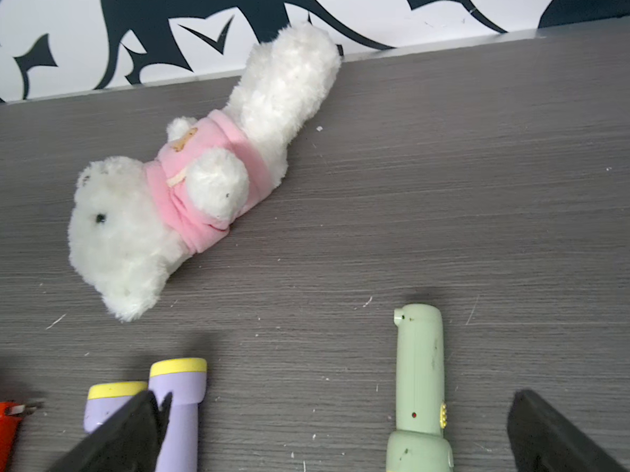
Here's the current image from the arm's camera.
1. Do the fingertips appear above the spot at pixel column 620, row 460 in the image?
yes
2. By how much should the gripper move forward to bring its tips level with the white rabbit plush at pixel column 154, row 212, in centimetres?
21.3 cm
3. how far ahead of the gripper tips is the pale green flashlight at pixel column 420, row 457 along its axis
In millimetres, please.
81 mm
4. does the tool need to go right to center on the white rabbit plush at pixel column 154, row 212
no
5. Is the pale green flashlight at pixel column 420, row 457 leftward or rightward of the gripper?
right
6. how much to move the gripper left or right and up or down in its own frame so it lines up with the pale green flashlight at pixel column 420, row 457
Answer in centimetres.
right by 5.1 cm and down by 16.2 cm
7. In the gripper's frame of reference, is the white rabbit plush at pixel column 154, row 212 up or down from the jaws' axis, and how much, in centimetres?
down by 5.9 cm
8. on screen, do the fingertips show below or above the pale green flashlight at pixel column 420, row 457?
above
